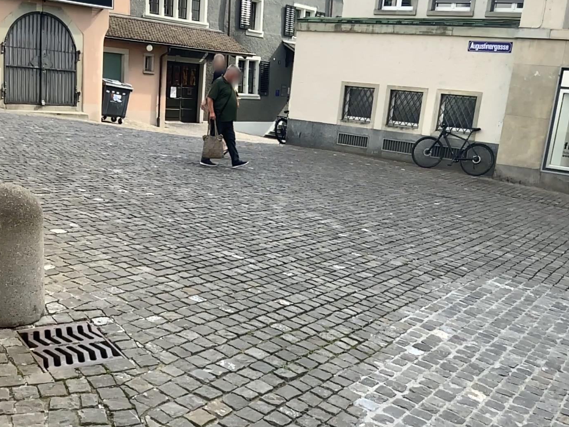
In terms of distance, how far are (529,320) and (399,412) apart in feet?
7.85

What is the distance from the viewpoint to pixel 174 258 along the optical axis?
4.93 m

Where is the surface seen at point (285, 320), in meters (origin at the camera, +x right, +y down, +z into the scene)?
(0.00, 0.65, 4.03)

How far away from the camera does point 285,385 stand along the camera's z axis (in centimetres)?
311

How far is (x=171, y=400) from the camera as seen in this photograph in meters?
2.74

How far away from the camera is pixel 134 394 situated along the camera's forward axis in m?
2.74

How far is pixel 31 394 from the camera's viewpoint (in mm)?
2602

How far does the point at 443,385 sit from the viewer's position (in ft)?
11.4

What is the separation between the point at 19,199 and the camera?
3.24 meters

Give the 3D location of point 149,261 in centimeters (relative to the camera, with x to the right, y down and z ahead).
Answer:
(-98, 35, 473)

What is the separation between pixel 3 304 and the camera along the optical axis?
325 cm

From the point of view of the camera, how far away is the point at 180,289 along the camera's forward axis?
4251 millimetres

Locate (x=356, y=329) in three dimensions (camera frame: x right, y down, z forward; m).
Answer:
(0.44, 0.72, 4.09)
